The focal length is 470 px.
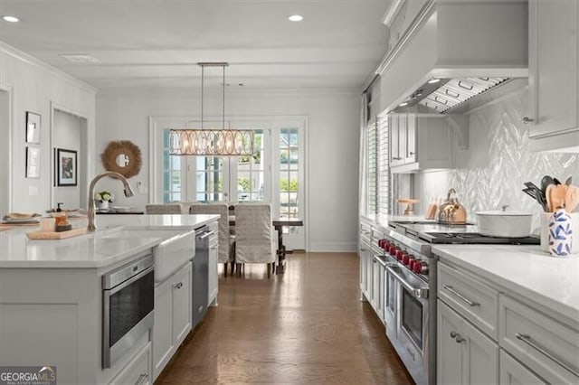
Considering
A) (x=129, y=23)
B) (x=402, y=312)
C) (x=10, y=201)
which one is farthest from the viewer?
(x=10, y=201)

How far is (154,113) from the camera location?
814cm

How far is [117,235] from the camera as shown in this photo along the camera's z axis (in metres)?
3.01

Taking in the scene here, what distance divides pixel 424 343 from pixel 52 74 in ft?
21.1

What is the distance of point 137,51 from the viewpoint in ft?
19.2

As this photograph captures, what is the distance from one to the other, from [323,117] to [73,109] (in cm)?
402

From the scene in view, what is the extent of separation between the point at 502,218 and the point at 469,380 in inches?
35.9

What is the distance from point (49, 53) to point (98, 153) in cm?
249

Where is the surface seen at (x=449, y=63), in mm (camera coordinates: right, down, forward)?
(862, -696, 2521)

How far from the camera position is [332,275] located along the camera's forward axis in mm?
5988

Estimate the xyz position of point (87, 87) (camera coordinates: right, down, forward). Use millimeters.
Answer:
(-3322, -1732, 7672)

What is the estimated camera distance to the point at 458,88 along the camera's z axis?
291cm

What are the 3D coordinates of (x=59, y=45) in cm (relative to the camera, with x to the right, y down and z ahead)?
(-275, -176, 558)

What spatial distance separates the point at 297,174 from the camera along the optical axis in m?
8.12

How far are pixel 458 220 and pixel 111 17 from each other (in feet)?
12.4

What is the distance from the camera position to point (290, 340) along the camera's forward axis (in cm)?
350

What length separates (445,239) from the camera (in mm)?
2336

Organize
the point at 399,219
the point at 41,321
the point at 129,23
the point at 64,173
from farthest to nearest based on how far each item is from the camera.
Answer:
the point at 64,173 → the point at 129,23 → the point at 399,219 → the point at 41,321

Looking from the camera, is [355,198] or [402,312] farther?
[355,198]

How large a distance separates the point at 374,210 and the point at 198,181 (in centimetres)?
309

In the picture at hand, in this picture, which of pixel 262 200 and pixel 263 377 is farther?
pixel 262 200

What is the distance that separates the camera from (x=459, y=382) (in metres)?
1.95

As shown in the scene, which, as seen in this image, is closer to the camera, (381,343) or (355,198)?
(381,343)
